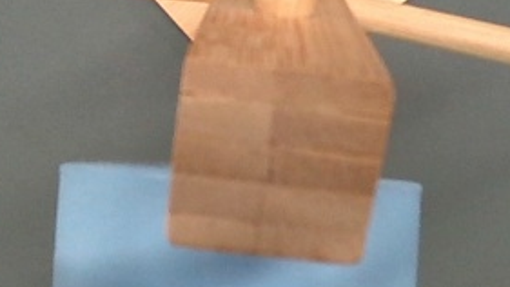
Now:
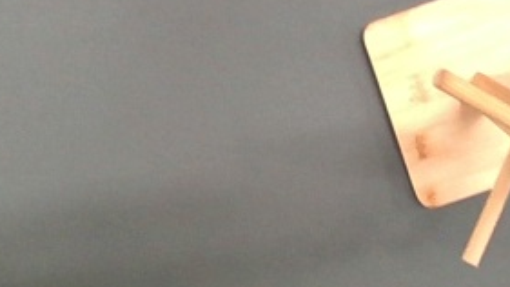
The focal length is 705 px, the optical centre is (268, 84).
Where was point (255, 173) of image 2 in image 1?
[42, 143]
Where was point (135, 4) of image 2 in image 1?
out of view
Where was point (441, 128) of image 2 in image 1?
[239, 1]
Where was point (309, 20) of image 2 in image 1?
out of view
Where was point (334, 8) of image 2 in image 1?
out of view
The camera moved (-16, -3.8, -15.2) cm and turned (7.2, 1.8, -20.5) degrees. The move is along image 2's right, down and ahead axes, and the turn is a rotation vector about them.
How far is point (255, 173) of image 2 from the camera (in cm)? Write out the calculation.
In image 1: (42, 143)
Lens distortion: small
With the camera's turn undone = (42, 143) rotated by (-7.2, -1.8, 20.5) degrees = (-7, 143)
Shift in x = -7 − 255 = -262 px
Pixels from centre = -7 − 268 = -275 px
Depth = (focal length × move right − pixels from centre × move ahead) ÷ shift = (705 × (-16) − (-275) × (-15.2)) ÷ (-262) = (-11280 − 4180) ÷ (-262) = -15460 ÷ (-262) = 59.0 cm
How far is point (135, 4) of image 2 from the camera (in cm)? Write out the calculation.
In image 1: out of view, so can't triangulate
Depth by eye ≈ 57.0 cm
